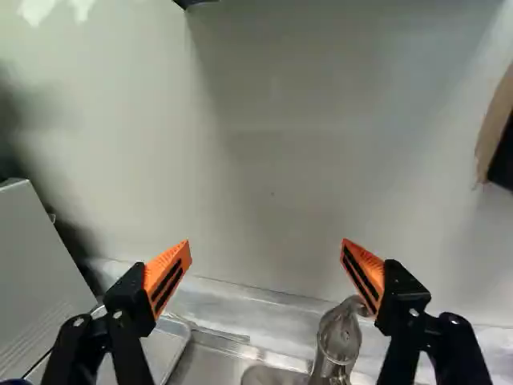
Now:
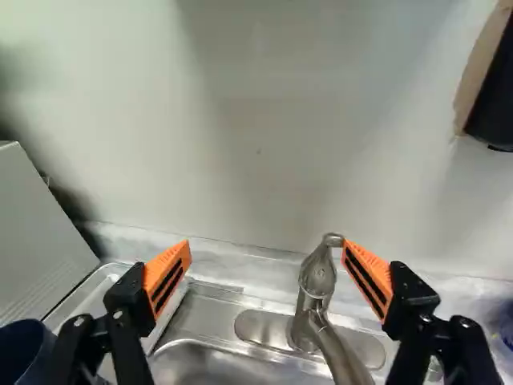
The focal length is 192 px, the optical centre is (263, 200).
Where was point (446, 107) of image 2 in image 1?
[466, 155]
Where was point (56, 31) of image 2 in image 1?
[77, 77]
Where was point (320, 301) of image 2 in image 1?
[342, 367]
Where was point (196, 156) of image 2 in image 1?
[207, 197]
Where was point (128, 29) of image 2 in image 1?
[148, 79]
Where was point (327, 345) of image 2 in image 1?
out of view
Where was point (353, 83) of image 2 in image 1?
[370, 132]
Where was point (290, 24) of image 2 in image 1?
[306, 78]
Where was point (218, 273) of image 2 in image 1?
[223, 319]
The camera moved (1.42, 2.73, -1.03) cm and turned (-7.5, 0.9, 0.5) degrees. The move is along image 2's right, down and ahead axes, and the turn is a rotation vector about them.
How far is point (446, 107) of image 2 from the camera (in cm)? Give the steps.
Match in image 1: (466, 155)
Lens distortion: too large to triangulate
Depth ≈ 21.2 cm
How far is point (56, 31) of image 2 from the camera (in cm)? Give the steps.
Match in image 1: (77, 77)
Lens distortion: too large to triangulate
Depth ≈ 25.5 cm
